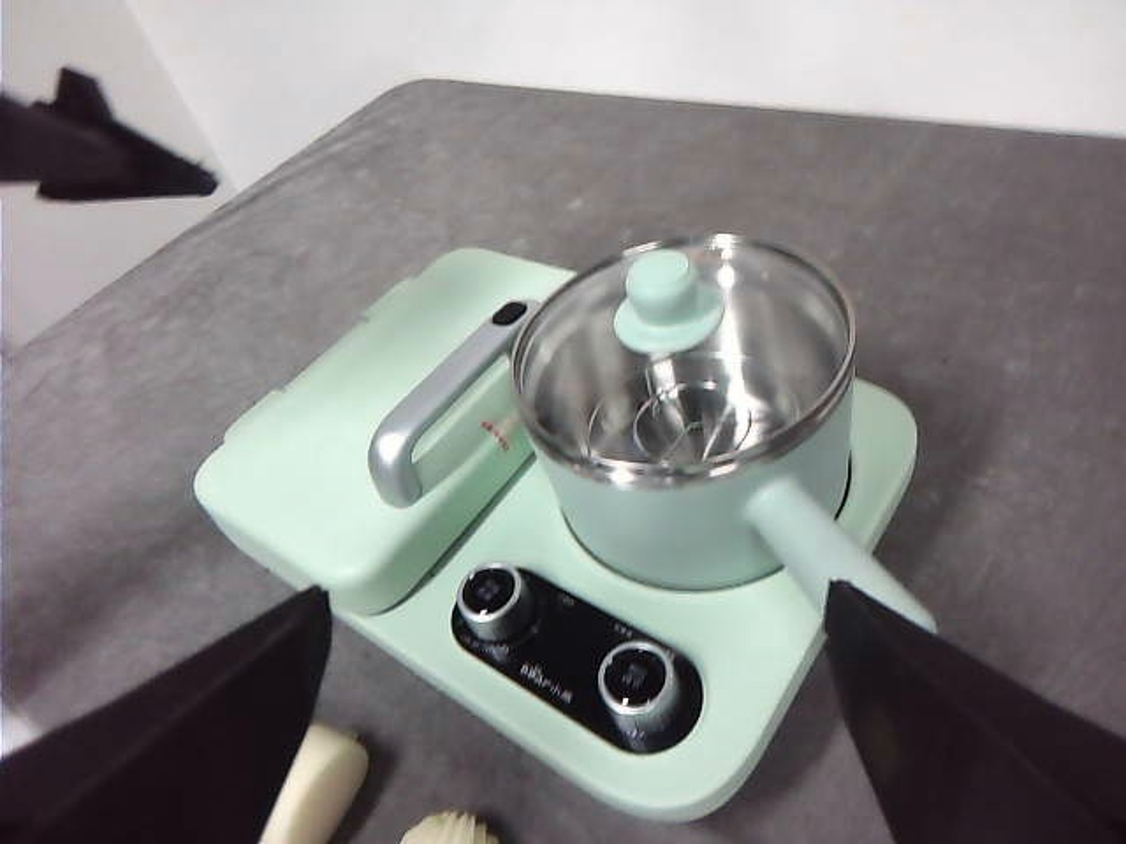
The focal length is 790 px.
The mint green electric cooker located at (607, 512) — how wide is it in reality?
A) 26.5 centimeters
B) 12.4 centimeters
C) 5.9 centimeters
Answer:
A
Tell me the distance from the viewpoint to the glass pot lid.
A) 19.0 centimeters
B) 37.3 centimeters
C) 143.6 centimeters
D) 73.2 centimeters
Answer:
B
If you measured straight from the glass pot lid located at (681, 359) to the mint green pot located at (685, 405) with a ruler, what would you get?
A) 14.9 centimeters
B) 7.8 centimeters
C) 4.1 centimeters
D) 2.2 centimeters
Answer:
D
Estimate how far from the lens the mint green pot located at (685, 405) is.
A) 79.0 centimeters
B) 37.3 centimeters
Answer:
B
